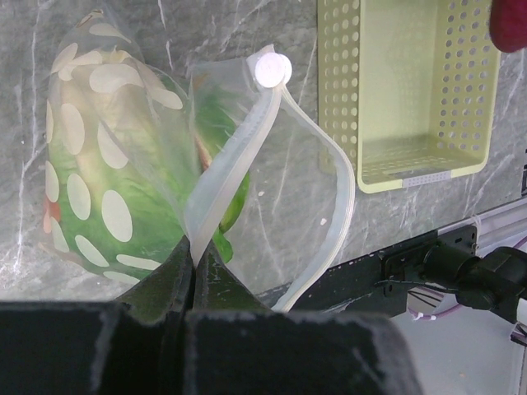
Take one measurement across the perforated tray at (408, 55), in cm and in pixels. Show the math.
Physical span ≈ 22.0 cm
Opposite edges: (319, 96), (494, 96)
Apparent span = 494 - 319 = 175 px
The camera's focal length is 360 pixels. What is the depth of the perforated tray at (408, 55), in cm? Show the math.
Depth = focal length · physical span / apparent span = 360 · 22.0 / 175 = 45.3 cm
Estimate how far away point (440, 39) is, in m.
0.473
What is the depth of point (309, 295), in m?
0.501
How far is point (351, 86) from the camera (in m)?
0.371
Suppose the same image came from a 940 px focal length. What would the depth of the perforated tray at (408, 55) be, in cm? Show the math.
Depth = focal length · physical span / apparent span = 940 · 22.0 / 175 = 118.2 cm
